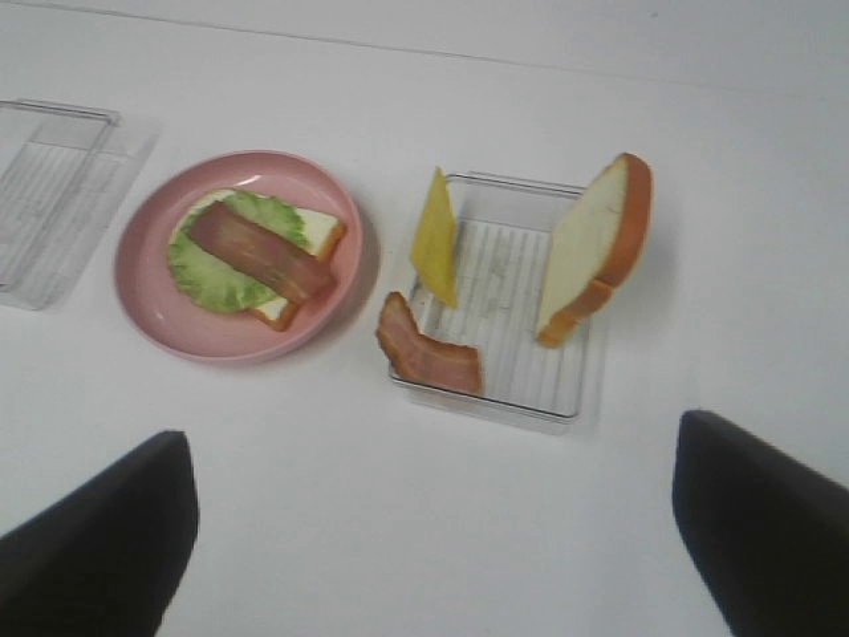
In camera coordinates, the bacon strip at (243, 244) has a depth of 543 millimeters.
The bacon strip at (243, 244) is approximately 40 millimeters in width.
